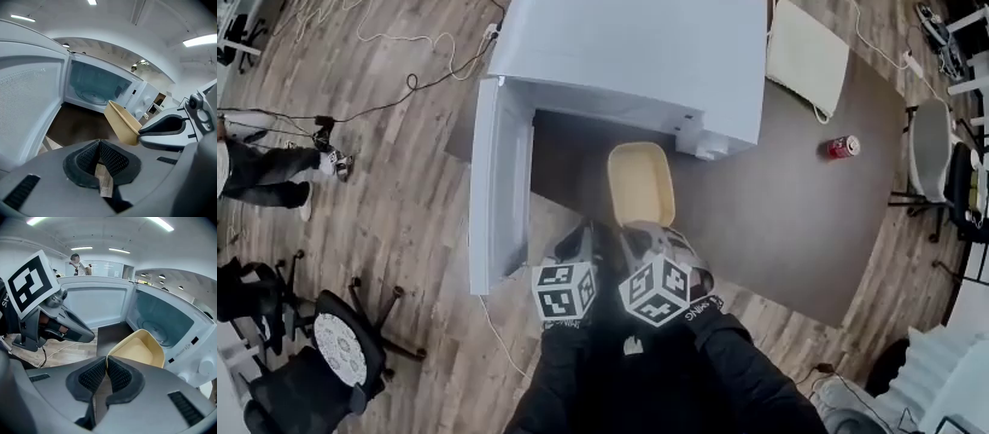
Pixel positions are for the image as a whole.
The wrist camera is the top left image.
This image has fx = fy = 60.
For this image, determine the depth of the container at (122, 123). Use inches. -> 5.9 in
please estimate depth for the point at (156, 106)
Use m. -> 2.676 m
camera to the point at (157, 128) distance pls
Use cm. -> 11.3 cm
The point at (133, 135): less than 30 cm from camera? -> yes
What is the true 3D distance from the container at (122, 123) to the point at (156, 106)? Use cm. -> 335.3 cm
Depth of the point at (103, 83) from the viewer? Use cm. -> 49.4 cm
